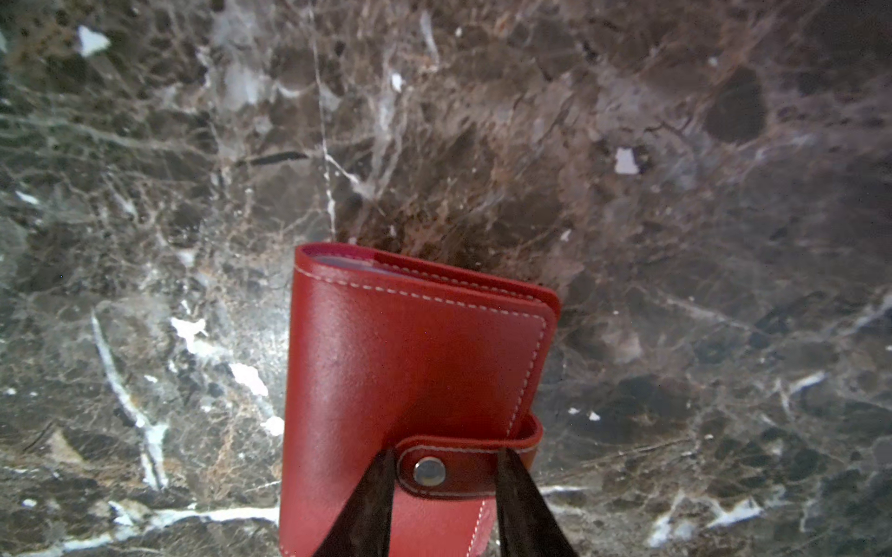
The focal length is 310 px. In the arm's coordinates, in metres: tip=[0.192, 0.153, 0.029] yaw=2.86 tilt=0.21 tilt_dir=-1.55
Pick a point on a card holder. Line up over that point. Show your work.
Card holder: pixel (410, 347)
Spot straight below the gripper: (439, 468)
Error right in the picture ≈ -0.007 m
Error up in the picture ≈ 0.039 m
Picture right, in the arm's axes = (cos(yaw), sin(yaw)) = (cos(2.86), sin(2.86)) = (-0.961, 0.278)
Picture up, in the arm's axes = (-sin(yaw), cos(yaw)) = (-0.278, -0.961)
Move = error right × picture right + error up × picture up = -0.007 × (-0.961, 0.278) + 0.039 × (-0.278, -0.961) = (-0.004, -0.039) m
New position = tip + move = (0.192, 0.153) + (-0.004, -0.039) = (0.188, 0.114) m
Distance to move = √((-0.004)² + (-0.039)²) = 0.039 m
Already lined up (within 0.02 m)? 0.039 ≥ 0.02, so no
